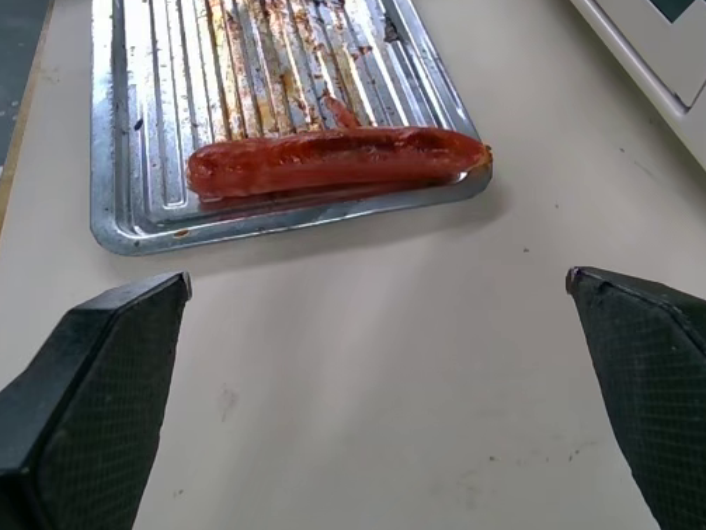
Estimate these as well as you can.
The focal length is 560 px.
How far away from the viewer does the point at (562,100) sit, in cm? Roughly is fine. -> roughly 25 cm
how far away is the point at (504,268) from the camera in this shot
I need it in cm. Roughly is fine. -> roughly 19 cm
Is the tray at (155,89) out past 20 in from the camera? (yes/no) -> no
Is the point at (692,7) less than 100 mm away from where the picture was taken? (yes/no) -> no
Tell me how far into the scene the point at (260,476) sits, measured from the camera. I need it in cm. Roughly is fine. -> roughly 15 cm
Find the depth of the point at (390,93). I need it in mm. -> roughly 242 mm
